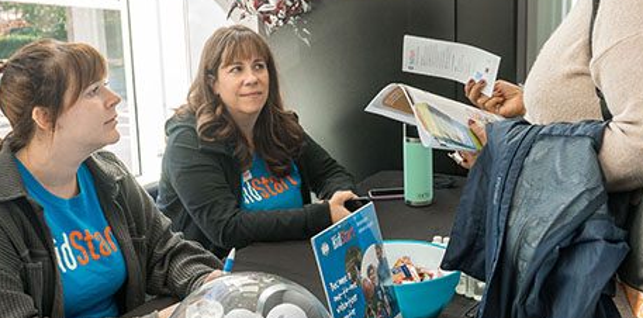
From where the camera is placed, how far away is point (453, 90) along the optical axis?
2844mm

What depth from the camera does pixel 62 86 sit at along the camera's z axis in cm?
185

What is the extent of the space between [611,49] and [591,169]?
8.3 inches

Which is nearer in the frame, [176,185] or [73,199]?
[73,199]

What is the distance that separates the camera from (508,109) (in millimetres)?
2200

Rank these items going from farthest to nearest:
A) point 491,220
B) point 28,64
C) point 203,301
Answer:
point 28,64, point 491,220, point 203,301

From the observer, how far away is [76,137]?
1849mm

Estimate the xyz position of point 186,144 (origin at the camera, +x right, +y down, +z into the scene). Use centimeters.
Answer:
(-36, -4, 240)

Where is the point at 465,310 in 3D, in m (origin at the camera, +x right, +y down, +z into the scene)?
(0.29, 0.31, 1.81)

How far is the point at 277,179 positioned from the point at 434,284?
100 centimetres

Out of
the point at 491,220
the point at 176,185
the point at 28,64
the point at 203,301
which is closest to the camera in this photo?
the point at 203,301

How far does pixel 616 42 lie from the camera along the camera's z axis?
1.46 meters

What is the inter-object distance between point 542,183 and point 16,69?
109cm

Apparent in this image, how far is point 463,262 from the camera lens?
1.65 meters

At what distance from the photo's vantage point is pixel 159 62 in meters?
3.54

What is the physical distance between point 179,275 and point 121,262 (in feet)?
0.43

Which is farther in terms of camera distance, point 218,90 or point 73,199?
point 218,90

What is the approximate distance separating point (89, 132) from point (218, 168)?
596 mm

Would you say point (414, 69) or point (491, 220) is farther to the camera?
point (414, 69)

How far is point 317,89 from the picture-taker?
3121 mm

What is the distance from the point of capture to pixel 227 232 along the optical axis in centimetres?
232

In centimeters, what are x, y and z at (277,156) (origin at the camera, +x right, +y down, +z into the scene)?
(-13, -1, 256)

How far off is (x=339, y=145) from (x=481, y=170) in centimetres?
154
